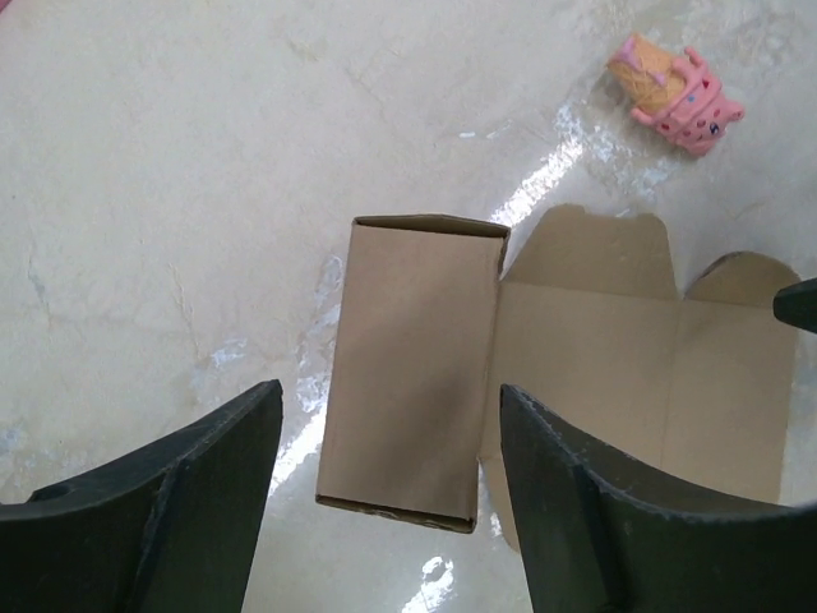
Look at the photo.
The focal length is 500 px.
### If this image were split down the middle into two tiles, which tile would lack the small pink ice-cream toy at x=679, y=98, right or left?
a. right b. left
b

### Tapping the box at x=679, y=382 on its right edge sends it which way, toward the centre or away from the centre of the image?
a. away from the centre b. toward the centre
b

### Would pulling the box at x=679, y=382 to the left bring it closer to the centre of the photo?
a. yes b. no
a

